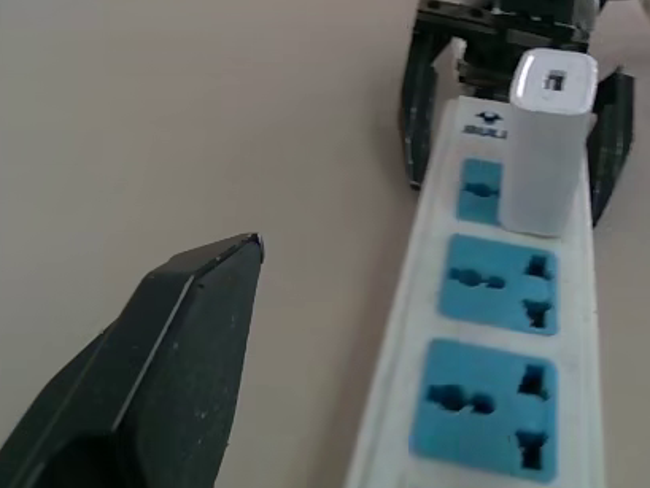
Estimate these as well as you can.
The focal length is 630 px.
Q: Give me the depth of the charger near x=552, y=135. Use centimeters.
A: ~17.2 cm
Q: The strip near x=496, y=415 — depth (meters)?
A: ~0.146 m
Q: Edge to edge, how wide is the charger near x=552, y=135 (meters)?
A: ~0.022 m
